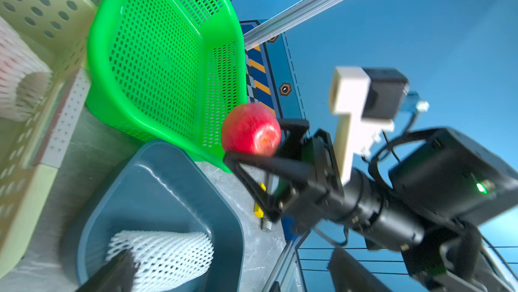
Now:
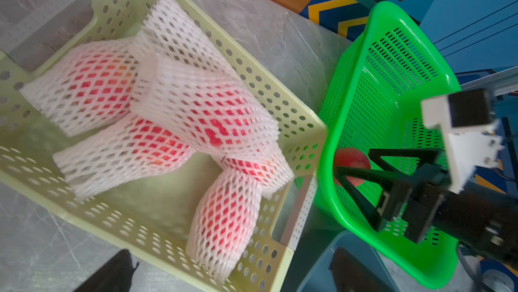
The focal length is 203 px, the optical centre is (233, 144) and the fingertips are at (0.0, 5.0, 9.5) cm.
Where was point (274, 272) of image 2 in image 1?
[16, 209]
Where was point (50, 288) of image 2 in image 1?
out of view
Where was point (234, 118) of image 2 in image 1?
out of view
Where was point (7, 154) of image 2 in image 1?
out of view
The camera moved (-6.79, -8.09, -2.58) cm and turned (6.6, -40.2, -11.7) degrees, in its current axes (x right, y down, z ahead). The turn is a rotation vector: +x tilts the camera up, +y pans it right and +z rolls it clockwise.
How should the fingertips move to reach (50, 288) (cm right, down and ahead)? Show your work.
Match in image 1: out of view, so can't triangulate
Depth by eye ~ 19.4 cm
Right of the camera ~ -17.6 cm
Down from the camera ~ 12.9 cm
From the fingertips = (right, down, depth) - fingertips = (-17.6, 12.9, 19.4) - (0.0, 5.0, 9.5) = (-17.6, 7.9, 9.9) cm
Is that point where the fingertips would close? no
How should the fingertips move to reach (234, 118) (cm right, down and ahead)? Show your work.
Match in image 1: out of view, so can't triangulate
Depth by eye ~ 16.0 cm
Right of the camera = (x - centre x) * depth / focal length = (234 - 233) * 16.0 / 203 = 0.1 cm
Down from the camera = (y - centre y) * depth / focal length = (118 - 144) * 16.0 / 203 = -2.0 cm
From the fingertips = (right, down, depth) - fingertips = (0.1, -2.0, 16.0) - (0.0, 5.0, 9.5) = (0.1, -7.0, 6.5) cm
Is that point where the fingertips would close? no
